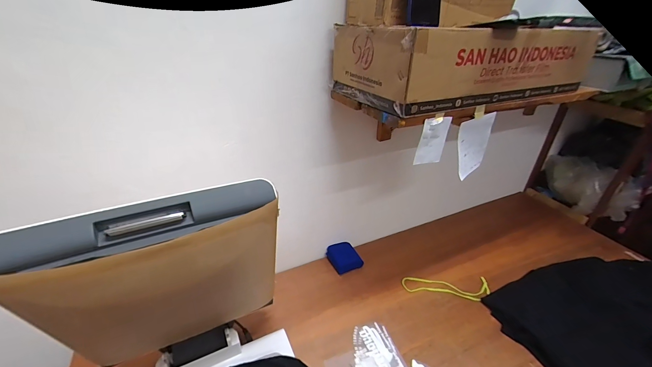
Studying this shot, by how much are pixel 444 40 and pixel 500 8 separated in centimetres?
28.6

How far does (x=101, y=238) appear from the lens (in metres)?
0.423

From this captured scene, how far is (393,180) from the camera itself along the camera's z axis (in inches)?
45.27

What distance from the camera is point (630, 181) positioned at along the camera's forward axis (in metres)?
1.241

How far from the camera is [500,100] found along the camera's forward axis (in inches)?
25.99

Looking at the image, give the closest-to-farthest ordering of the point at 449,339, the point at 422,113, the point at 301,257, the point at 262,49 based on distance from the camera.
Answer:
the point at 422,113 < the point at 262,49 < the point at 449,339 < the point at 301,257

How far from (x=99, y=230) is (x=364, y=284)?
33.18 inches

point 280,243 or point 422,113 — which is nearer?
point 422,113

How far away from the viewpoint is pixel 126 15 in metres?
0.620

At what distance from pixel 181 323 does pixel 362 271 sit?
0.616 metres

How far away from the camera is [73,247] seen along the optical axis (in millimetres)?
403

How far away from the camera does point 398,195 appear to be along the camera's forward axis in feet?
3.882

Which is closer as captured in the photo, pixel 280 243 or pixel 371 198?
pixel 280 243

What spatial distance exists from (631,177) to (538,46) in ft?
3.569

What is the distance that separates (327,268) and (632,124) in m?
1.380

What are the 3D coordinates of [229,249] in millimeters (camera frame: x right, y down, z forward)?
(-174, 119, 516)

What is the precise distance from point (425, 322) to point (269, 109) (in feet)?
2.641

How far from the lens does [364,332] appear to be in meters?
0.873

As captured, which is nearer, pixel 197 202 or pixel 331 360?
pixel 197 202

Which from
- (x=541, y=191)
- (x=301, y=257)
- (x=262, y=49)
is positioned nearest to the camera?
(x=262, y=49)

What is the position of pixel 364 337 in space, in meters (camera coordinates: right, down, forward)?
(0.114, 0.462, 0.862)

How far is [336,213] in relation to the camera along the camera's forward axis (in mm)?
1111

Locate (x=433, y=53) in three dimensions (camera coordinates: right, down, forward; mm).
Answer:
(191, -232, 510)
